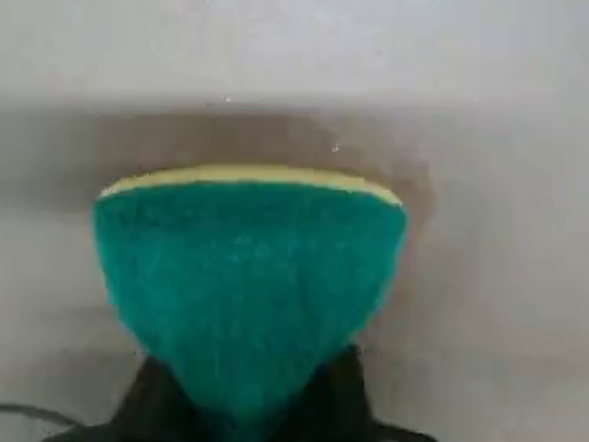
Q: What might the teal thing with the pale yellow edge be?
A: It looks like a sponge
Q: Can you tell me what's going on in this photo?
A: A blurry close-up shows a teal, sponge-like pad with a pale yellow edge, with dark gripper-like parts beside its lower end, in front of a greyish-white surface with a brownish smudge.
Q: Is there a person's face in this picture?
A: No, there isn't
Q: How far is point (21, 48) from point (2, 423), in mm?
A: Around 109 mm, point to point.
